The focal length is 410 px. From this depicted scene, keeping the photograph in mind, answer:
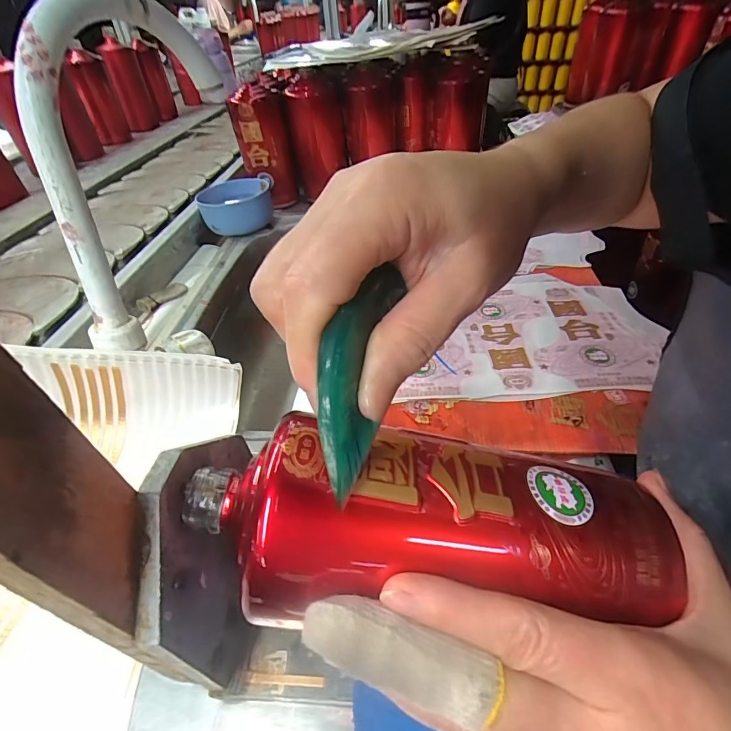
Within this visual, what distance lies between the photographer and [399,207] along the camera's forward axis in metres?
0.127

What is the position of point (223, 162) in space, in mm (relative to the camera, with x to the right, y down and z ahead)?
(-263, -378, 764)

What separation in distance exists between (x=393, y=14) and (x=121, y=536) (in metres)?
2.439

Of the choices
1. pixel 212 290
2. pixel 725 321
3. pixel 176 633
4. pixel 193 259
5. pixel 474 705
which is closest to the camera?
pixel 474 705

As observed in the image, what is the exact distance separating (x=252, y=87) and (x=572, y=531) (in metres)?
0.645

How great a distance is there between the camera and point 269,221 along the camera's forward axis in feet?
2.082

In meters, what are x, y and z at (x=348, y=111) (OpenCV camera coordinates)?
(-0.025, -0.389, 0.623)

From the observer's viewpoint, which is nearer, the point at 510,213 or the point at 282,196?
the point at 510,213

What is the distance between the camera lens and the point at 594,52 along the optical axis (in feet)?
2.498

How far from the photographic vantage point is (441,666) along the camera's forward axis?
12.8 cm

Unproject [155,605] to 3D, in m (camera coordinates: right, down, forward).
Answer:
(-0.079, 0.090, 0.161)

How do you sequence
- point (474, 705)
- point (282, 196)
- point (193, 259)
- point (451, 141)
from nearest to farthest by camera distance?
point (474, 705) → point (193, 259) → point (282, 196) → point (451, 141)

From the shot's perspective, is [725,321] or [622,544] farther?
[725,321]

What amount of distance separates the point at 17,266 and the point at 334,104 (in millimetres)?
468

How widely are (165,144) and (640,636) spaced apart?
0.996 metres

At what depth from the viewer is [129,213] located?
629mm

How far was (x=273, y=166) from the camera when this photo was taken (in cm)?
63.6

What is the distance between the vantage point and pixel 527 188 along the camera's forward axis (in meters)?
0.161

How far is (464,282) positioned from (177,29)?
0.299 metres

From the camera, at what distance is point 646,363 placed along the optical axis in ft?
1.130

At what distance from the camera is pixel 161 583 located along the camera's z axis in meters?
0.162

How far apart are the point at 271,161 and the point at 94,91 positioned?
434 mm

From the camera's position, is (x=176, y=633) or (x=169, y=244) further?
(x=169, y=244)
